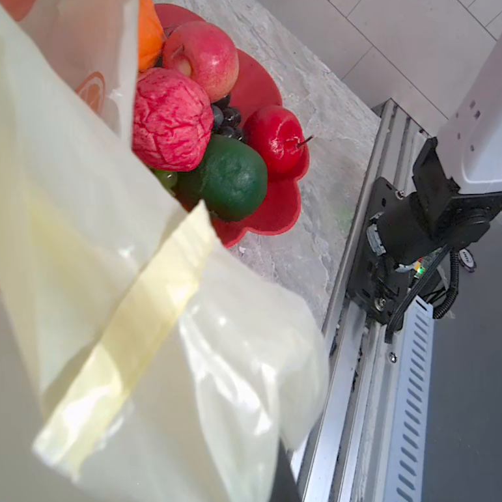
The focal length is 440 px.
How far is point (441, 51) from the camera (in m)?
0.677
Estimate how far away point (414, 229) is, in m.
0.453
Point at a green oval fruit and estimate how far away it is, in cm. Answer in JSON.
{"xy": [226, 182], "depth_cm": 33.7}
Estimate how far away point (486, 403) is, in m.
0.480
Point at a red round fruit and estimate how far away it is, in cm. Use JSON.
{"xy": [273, 127], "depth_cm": 40.0}
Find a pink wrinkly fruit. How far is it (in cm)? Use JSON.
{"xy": [174, 120], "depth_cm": 29.4}
